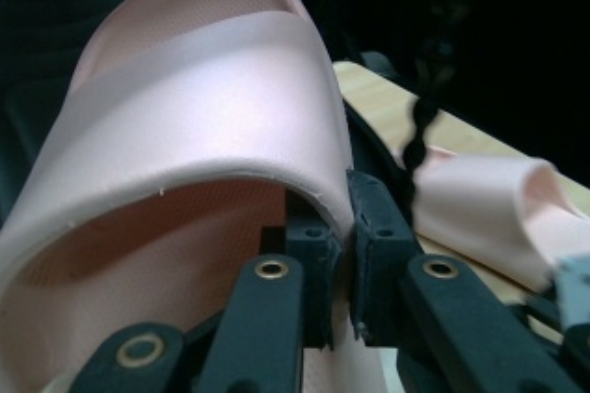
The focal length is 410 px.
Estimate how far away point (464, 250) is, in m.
0.34
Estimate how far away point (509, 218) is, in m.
0.31
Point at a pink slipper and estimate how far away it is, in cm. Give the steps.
Pixel: (492, 209)
Endpoints: (493, 268), (545, 162)
Apparent span = √((545 − 493)² + (268 − 162)²) = 118 px
Physical span ≈ 9.7 cm
Depth = focal length × physical span / apparent span = 410 × 9.7 / 118 = 33.7 cm
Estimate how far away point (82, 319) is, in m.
0.12
